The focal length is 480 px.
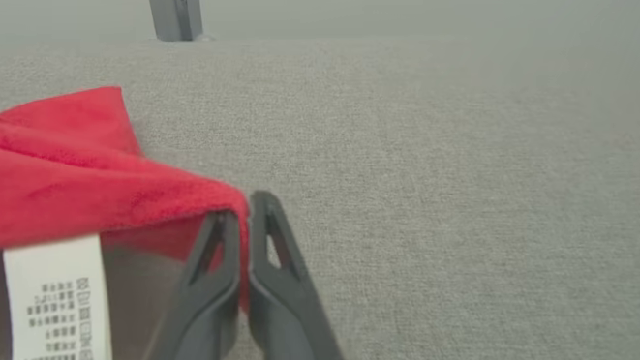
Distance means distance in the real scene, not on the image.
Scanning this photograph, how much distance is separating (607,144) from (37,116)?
0.975ft

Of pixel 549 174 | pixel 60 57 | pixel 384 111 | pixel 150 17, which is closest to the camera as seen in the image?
pixel 549 174

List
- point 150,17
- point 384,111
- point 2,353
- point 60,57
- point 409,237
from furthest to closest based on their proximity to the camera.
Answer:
1. point 150,17
2. point 60,57
3. point 384,111
4. point 409,237
5. point 2,353

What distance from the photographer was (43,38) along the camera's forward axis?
0.616m

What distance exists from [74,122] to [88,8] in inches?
18.84

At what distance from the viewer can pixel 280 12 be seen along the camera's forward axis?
0.629 meters

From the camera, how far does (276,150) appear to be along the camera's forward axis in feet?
0.842

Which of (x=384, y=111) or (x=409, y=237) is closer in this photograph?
(x=409, y=237)

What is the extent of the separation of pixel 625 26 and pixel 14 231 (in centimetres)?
75.9

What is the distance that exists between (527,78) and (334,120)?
0.141 metres

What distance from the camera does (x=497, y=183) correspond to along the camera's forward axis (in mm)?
250

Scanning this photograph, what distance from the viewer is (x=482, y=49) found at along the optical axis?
1.230 feet

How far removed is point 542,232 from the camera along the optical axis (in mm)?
226

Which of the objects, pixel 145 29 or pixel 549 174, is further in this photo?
pixel 145 29

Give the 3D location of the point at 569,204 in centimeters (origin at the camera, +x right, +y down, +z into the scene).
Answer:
(11.3, 1.0, 24.1)

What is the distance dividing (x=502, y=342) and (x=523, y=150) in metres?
0.121

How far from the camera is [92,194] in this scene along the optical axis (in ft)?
0.335

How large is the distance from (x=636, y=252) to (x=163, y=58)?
11.75 inches

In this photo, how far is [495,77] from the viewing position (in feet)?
1.104

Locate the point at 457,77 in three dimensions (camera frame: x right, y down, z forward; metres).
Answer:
(0.092, -0.069, 0.335)

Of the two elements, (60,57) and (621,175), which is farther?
(60,57)

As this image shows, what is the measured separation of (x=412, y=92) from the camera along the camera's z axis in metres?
0.317

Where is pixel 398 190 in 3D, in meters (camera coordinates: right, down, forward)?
(0.037, 0.004, 0.241)
